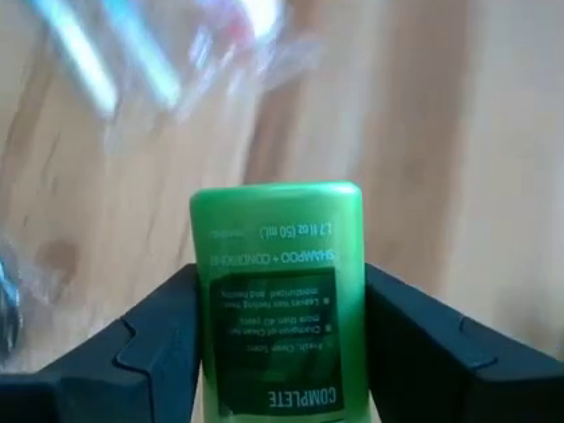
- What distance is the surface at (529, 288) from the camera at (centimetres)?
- about 18.7 centimetres
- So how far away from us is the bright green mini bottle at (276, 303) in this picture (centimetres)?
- about 8.7 centimetres
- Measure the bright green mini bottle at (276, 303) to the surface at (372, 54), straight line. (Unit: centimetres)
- about 14.2 centimetres
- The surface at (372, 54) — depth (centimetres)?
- about 19.3 centimetres
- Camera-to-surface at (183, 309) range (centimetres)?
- about 7.8 centimetres
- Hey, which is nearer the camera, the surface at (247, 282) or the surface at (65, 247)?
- the surface at (247, 282)
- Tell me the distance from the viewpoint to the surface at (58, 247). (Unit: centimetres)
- about 16.5 centimetres
